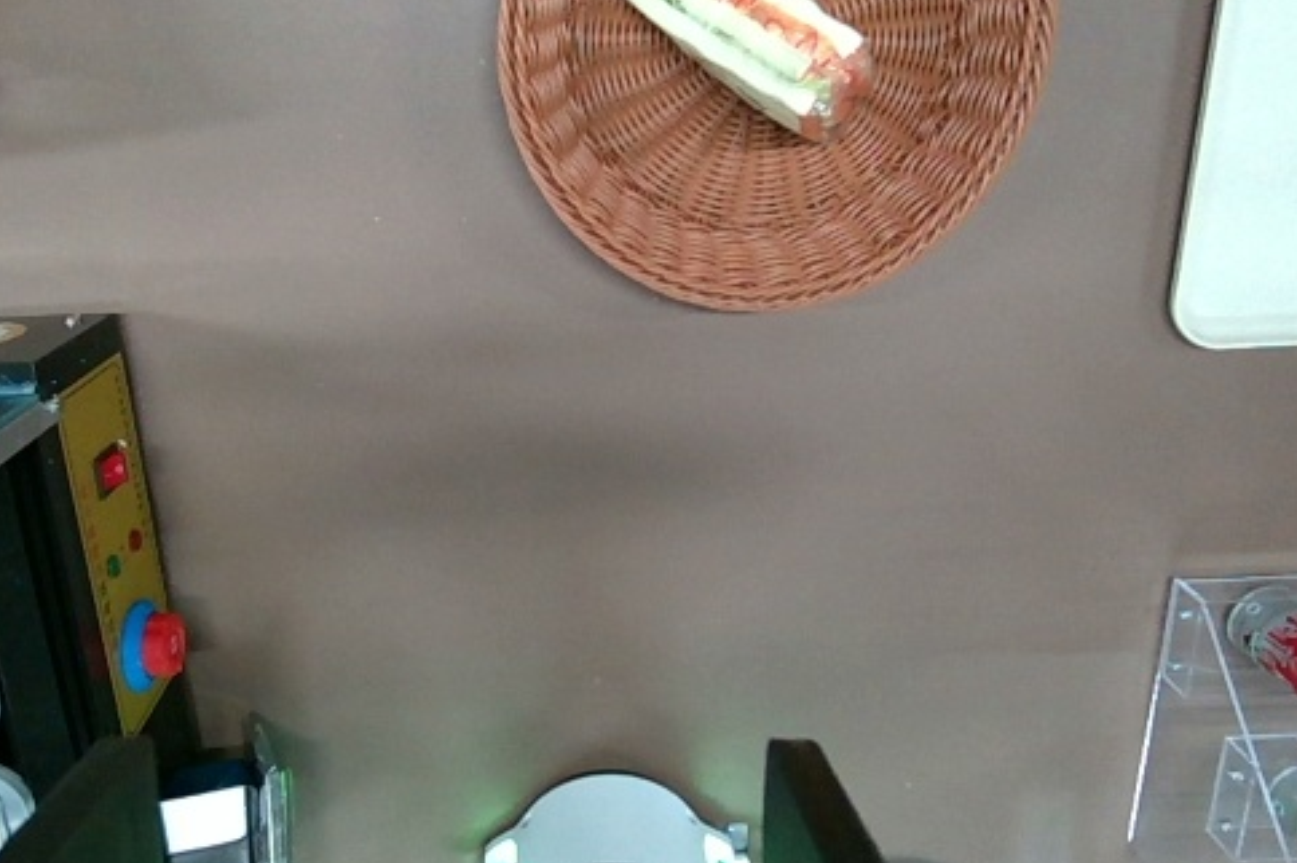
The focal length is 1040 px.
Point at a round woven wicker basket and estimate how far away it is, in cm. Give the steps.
Pixel: (606, 170)
Edges: (497, 38), (1054, 38)
Span in the image = 1054 − 497 = 557 px
True span ≈ 29.5 cm
Depth = focal length × true span / span in the image = 1040 × 29.5 / 557 = 55.1 cm
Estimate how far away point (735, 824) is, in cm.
79.1
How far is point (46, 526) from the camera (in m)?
0.570
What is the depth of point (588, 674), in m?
0.748
